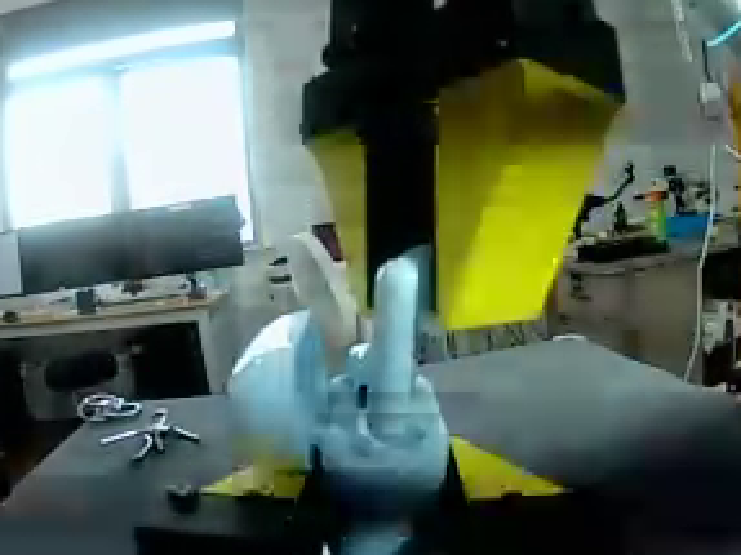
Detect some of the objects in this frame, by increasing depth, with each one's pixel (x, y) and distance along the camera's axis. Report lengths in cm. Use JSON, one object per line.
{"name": "small white tripod", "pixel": [153, 437], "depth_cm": 52.3}
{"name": "black office chair", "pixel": [76, 375], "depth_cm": 173.9}
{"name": "black computer monitor", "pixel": [65, 254], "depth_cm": 228.0}
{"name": "black computer monitor", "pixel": [192, 236], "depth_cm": 236.4}

